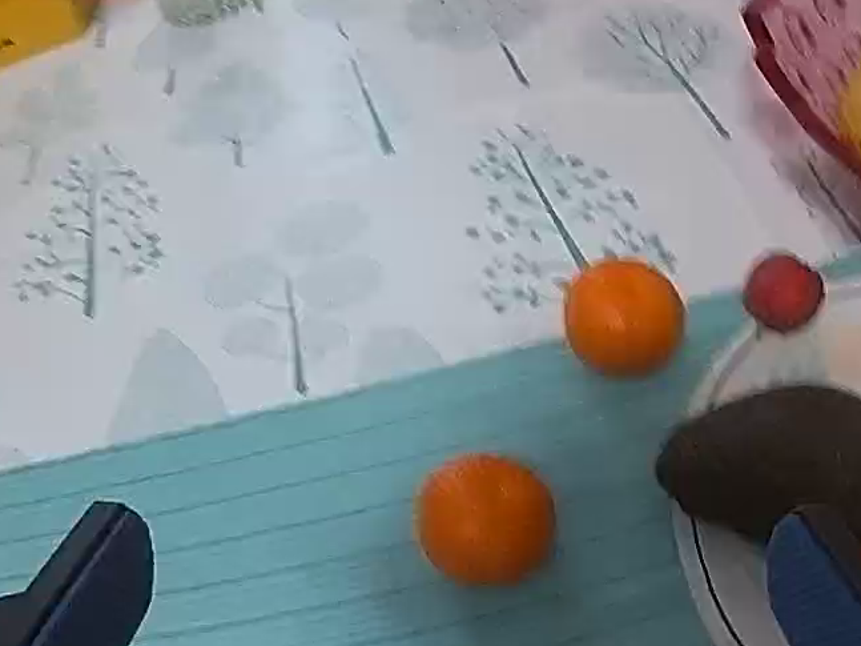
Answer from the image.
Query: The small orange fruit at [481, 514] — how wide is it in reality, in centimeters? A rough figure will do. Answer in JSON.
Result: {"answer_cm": 4}
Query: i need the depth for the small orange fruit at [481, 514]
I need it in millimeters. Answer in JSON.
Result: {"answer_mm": 245}
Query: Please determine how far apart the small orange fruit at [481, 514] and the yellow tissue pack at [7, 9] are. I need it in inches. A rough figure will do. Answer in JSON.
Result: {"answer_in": 20}
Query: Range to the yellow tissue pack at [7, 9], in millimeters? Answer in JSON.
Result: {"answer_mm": 502}
